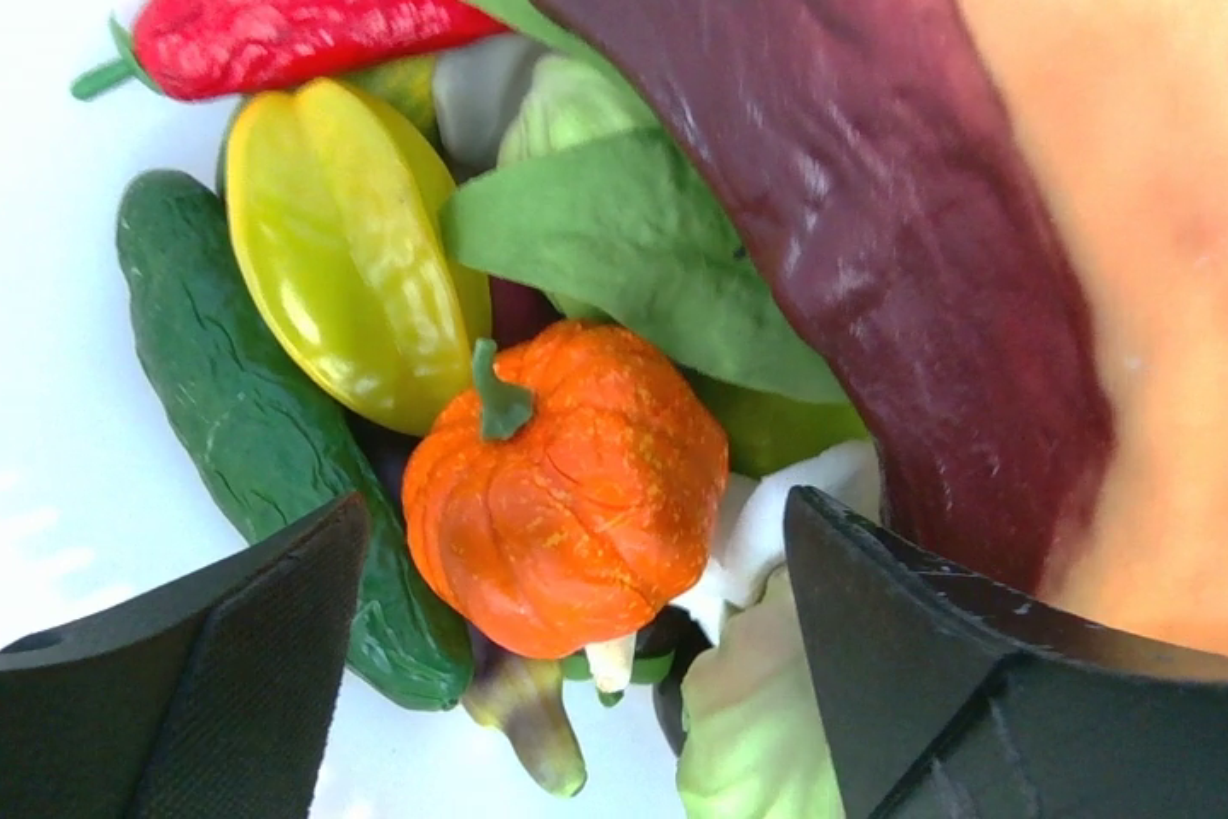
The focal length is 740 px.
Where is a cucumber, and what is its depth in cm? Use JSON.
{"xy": [254, 427], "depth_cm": 18.5}
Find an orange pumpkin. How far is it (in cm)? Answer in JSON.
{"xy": [563, 488], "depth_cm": 14.5}
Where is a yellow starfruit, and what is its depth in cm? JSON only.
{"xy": [350, 248], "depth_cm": 17.8}
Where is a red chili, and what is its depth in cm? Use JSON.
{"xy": [289, 38], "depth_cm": 17.8}
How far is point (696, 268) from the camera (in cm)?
17.0
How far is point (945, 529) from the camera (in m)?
0.12
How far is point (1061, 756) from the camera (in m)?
0.06
